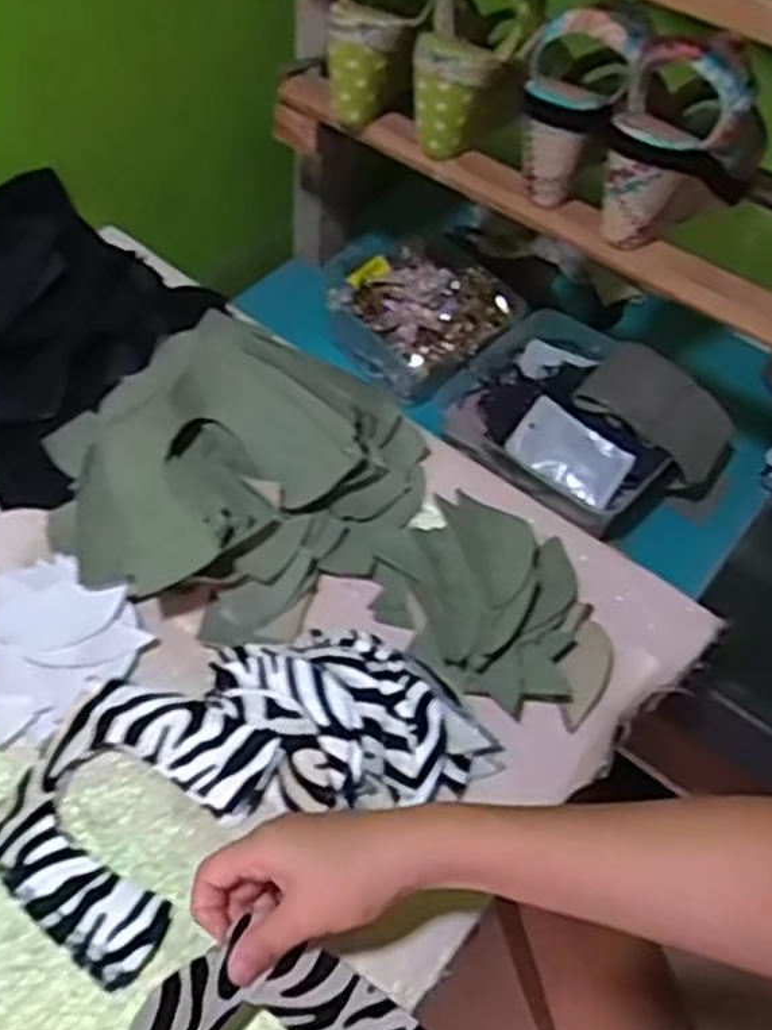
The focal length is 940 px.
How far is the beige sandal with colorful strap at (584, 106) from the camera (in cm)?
69.7
